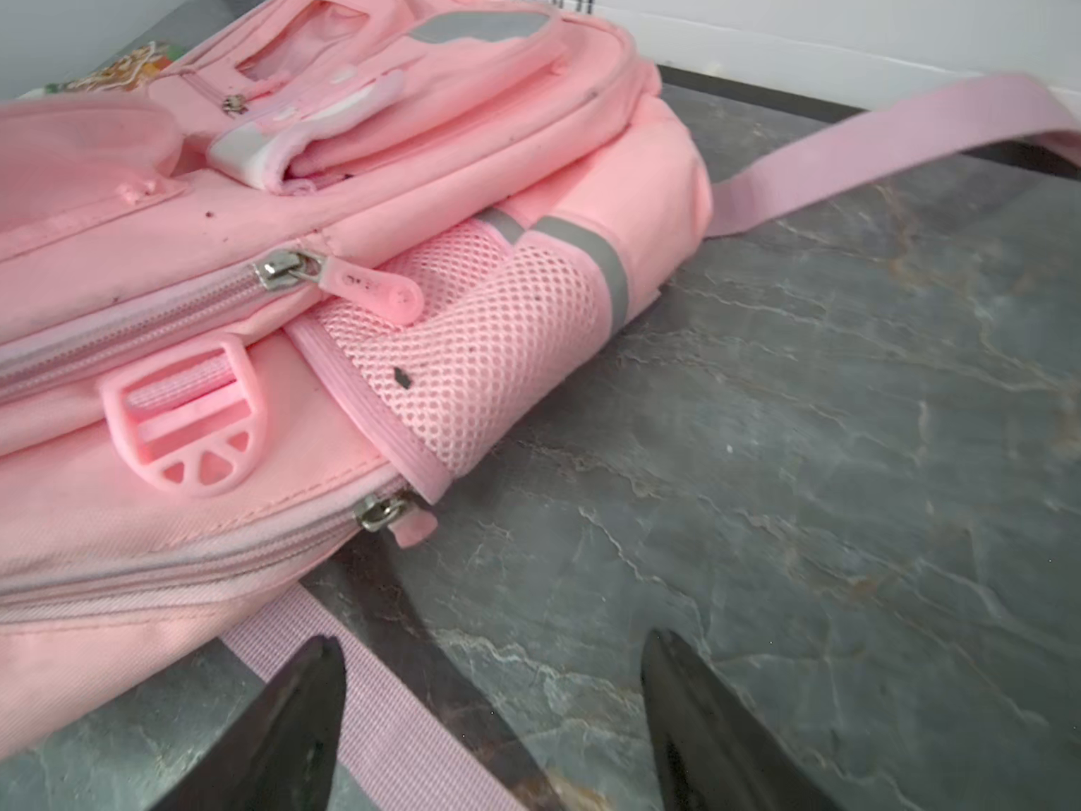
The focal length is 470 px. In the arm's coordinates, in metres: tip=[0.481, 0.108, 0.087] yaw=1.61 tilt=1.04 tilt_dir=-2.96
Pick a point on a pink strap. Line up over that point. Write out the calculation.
Pink strap: at (385, 727)
Going straight down, the gripper lands at: (538, 671)
Gap right in the image ≈ -0.050 m
Gap up in the image ≈ -0.014 m
Image right, in the arm's axes = (cos(yaw), sin(yaw)) = (cos(1.61), sin(1.61)) = (-0.039, 0.999)
Image up, in the arm's axes = (-sin(yaw), cos(yaw)) = (-0.999, -0.039)
Move = gap right × image right + gap up × image up = -0.050 × (-0.039, 0.999) + (-0.014) × (-0.999, -0.039) = (0.016, -0.049) m
New position = tip + move = (0.481, 0.108) + (0.016, -0.049) = (0.497, 0.059) m
Length of the move = √(0.016² + (-0.049)²) = 0.052 m
Lined up to begin with (within 0.02 m)? 0.052 ≥ 0.02, so no
